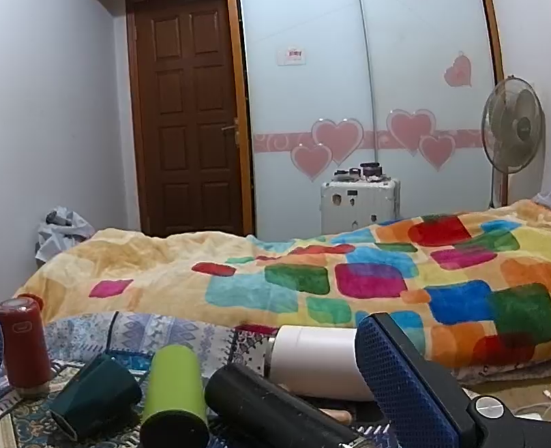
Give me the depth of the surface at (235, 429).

around 38.7 cm

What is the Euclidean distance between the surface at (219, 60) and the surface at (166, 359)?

around 267.7 cm

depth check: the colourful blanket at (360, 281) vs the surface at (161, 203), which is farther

the surface at (161, 203)

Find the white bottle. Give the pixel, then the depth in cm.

(316, 359), 44.5 cm

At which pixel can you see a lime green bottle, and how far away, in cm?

(174, 403), 35.6 cm

